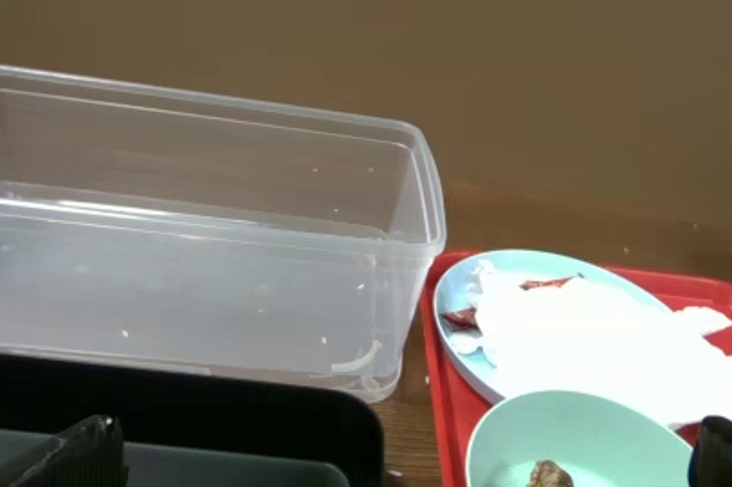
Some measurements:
Forward gap along the tool axis between gripper tips and the pale green bowl at <621, 455>? In cm, please. Answer in a sentence.
It's 14.7 centimetres.

How should I move, left or right, to get my gripper in line with the light blue plate at <541, 266>? Tell me briefly.
Confirmed: right.

Give the two-axis move, ignoring depth, that centers the gripper on the pale green bowl at <621, 455>. In cm, please. Answer in a sentence.
The offset is 10.6 centimetres to the right and 15.6 centimetres down.

find the forward offset of the light blue plate at <541, 266> from the fingertips along the tool axis
In cm, please. Tell me briefly.
Around 34.3 centimetres forward.

